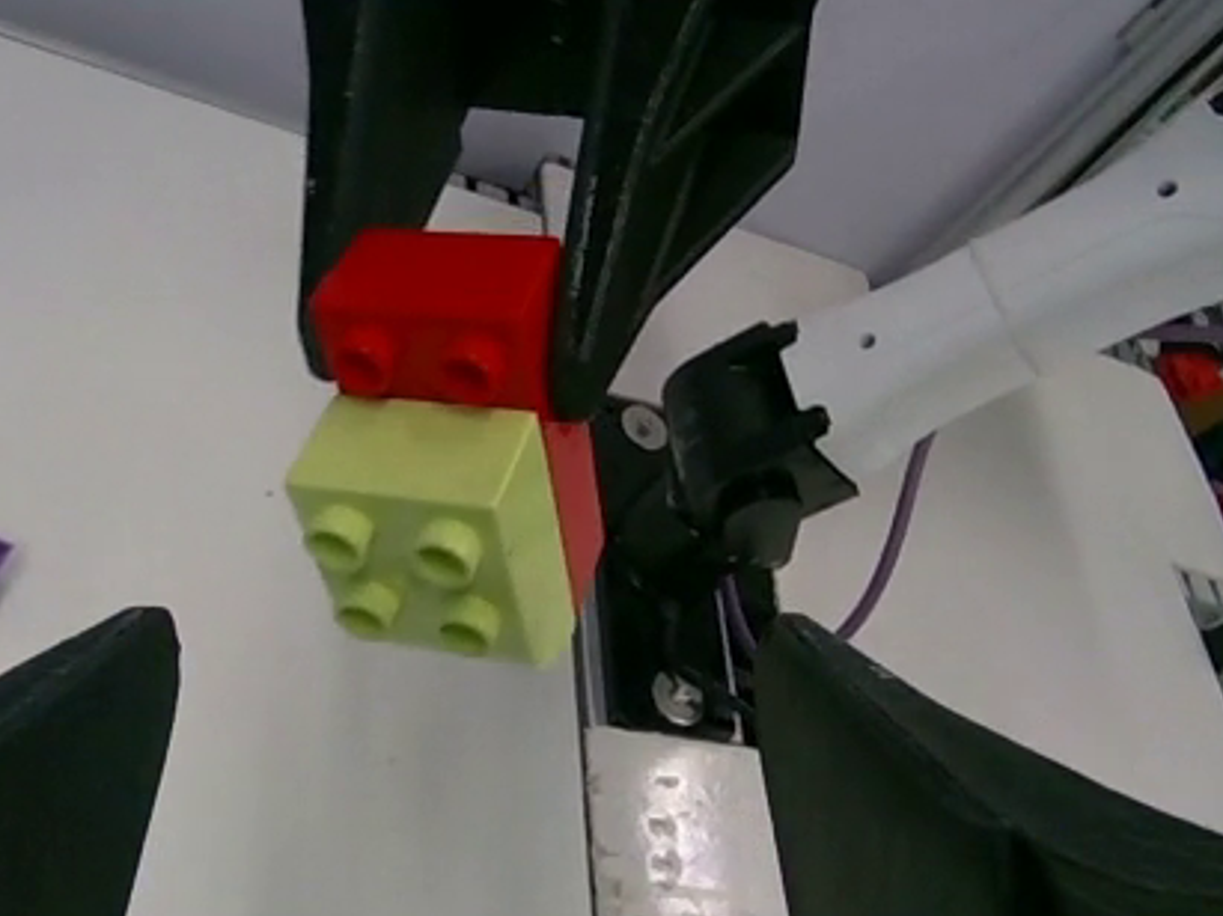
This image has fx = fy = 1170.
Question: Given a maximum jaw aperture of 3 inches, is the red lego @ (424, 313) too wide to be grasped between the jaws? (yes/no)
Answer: No

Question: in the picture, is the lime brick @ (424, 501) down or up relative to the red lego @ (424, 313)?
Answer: down

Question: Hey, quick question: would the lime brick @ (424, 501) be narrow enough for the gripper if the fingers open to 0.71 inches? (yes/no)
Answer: No

